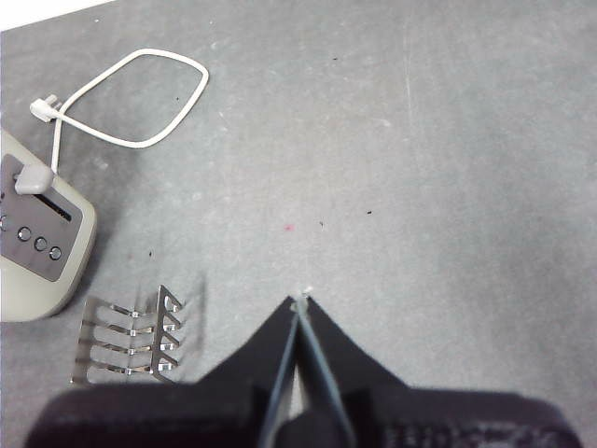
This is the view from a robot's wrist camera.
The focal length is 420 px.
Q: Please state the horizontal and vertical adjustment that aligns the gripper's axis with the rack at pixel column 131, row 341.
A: Left: 17.5cm, down: 19.3cm.
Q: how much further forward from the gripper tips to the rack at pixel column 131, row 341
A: Roughly 23.9cm.
